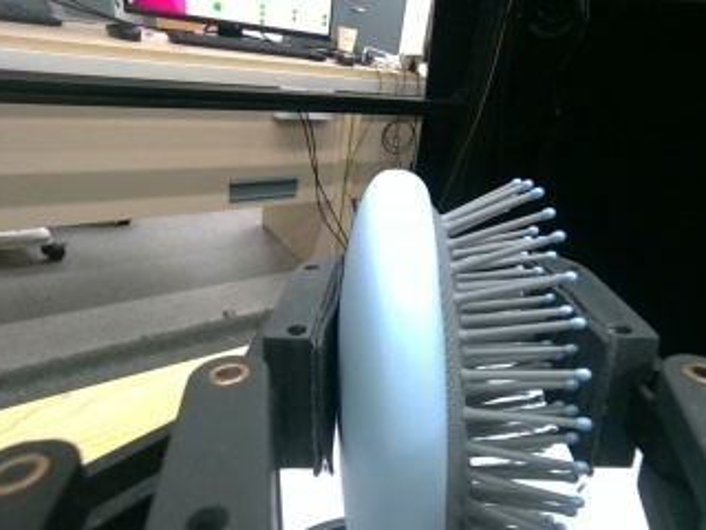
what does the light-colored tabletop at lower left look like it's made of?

Light wood

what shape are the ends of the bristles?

They end in small rounded balls.

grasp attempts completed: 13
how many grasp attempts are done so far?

13 attempts

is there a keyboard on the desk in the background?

Yes, there's a dark keyboard in front of the monitor.

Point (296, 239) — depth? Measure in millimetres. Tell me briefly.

Roughly 1847 mm.

